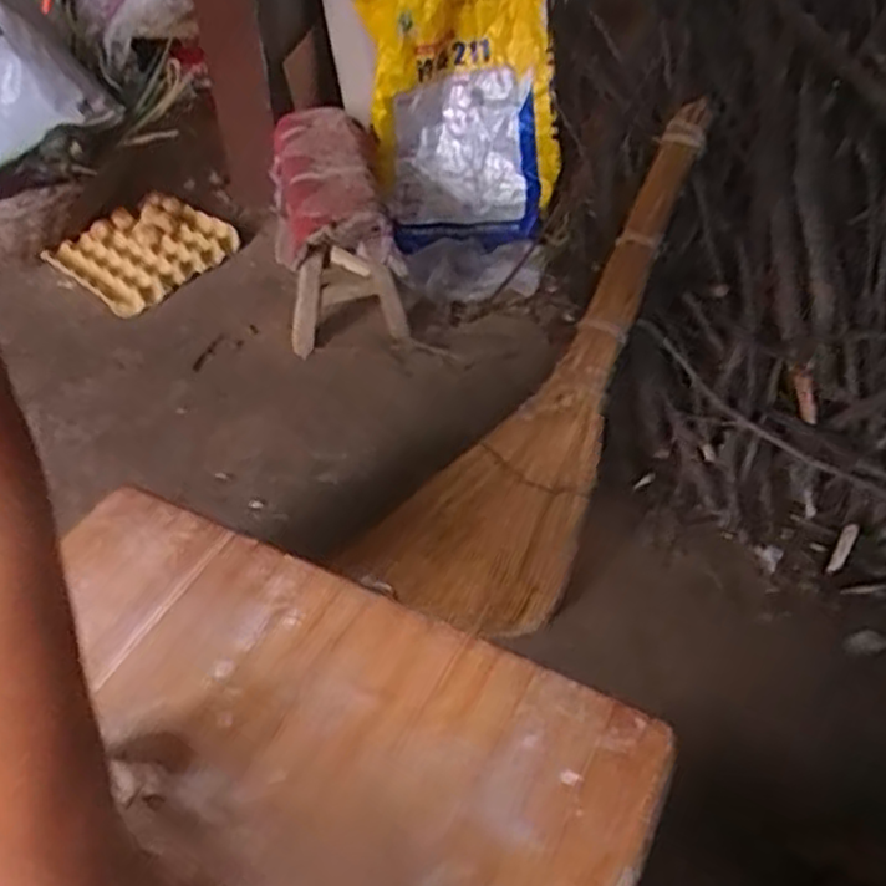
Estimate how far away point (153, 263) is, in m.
1.759
